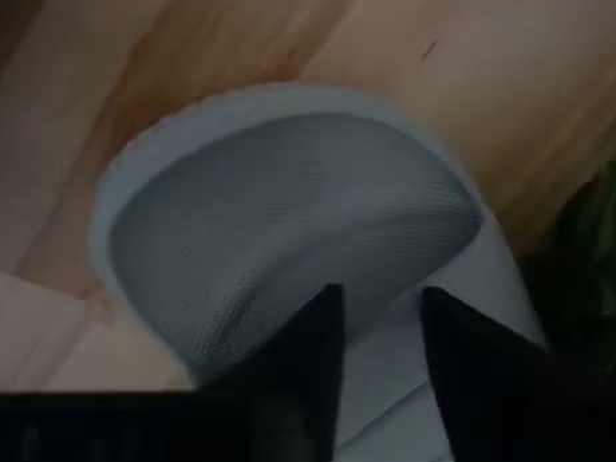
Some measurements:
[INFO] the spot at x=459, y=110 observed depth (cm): 13.1
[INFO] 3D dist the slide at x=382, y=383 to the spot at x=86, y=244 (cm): 8.5
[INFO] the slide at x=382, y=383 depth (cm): 11.2
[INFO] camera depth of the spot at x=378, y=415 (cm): 11.3
